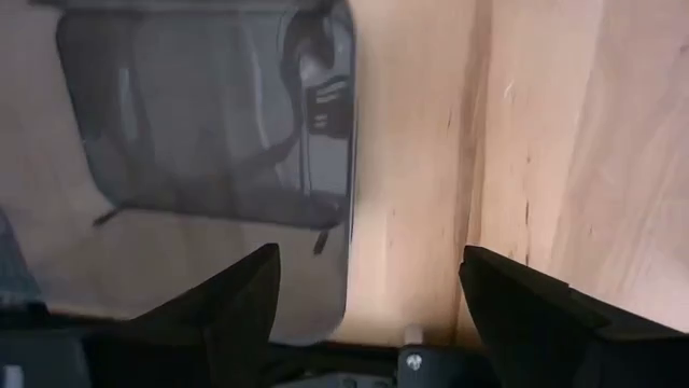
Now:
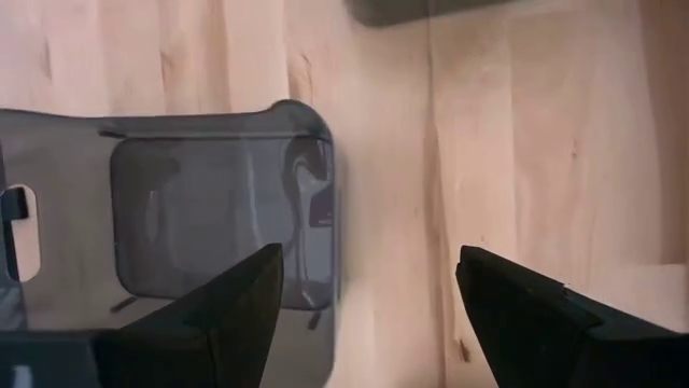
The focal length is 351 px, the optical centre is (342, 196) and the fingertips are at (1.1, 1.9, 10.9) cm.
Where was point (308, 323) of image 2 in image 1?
[314, 247]
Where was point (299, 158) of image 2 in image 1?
[303, 41]
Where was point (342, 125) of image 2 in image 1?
[366, 8]
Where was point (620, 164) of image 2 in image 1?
out of view
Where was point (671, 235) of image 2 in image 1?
out of view
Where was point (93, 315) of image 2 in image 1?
[77, 230]
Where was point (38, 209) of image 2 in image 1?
out of view
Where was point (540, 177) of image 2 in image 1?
[623, 81]
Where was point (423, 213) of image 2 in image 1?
[459, 124]
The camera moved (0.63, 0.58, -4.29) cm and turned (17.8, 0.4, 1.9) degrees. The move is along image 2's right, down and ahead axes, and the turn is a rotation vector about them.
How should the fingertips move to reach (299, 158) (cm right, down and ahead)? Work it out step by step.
Same point in image 1: (303, 41)
Lens distortion: small
Corrected for the turn = (303, 41) rotated by (-17.8, -0.4, -1.9) degrees = (301, 160)
Disparity in x = 301 - 299 = 2 px, too small to triangulate
Depth ~ 23.3 cm
Right of the camera = (x - centre x) * depth / focal length = (299 - 342) * 23.3 / 351 = -2.9 cm
Down from the camera = (y - centre y) * depth / focal length = (158 - 196) * 23.3 / 351 = -2.5 cm
Offset = (right, down, depth) - fingertips = (-2.9, -2.5, 23.3) - (1.1, 1.9, 10.9) = (-4.0, -4.4, 12.4) cm
Would closing now pinch that exact spot? no
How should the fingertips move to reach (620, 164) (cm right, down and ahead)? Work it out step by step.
Same point in image 1: out of view, so can't triangulate
Depth ~ 20.0 cm
Right of the camera ~ 16.1 cm
Down from the camera ~ -1.8 cm
Offset = (right, down, depth) - fingertips = (16.1, -1.8, 20.0) - (1.1, 1.9, 10.9) = (15.0, -3.7, 9.1) cm
Would closing now pinch that exact spot? no
